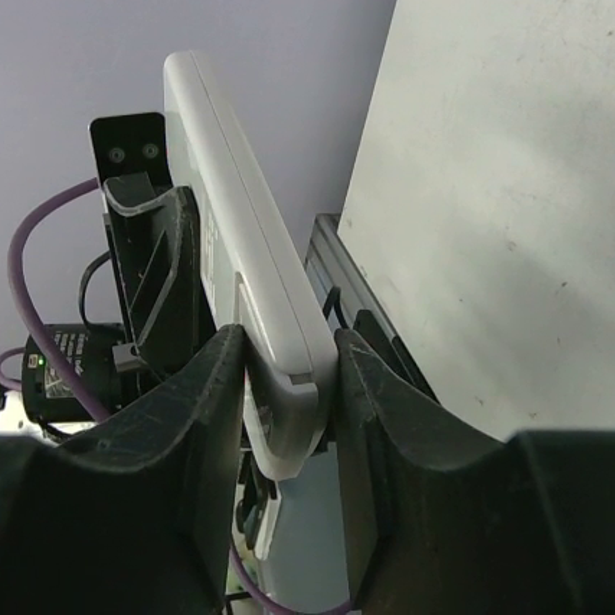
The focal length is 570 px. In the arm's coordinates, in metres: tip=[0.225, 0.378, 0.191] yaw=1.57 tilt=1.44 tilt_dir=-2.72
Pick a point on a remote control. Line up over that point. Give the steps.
Remote control: at (235, 234)
Spot straight below the gripper: right of the image
Gap right in the image ≈ 0.011 m (measured parallel to the ground, though from here the point appears left of the landing spot)
Gap up in the image ≈ 0.024 m
Image right, in the arm's axes = (cos(yaw), sin(yaw)) = (cos(1.57), sin(1.57)) = (0.001, 1.000)
Image up, in the arm's axes = (-sin(yaw), cos(yaw)) = (-1.000, 0.001)
Move = gap right · image right + gap up · image up = 0.011 · (0.001, 1.000) + 0.024 · (-1.000, 0.001) = (-0.024, 0.011) m
Target = tip + move = (0.225, 0.378) + (-0.024, 0.011) = (0.201, 0.389) m
Distance to move = √((-0.024)² + 0.011²) = 0.026 m
Already lined up (within 0.02 m)? 0.026 ≥ 0.02, so no
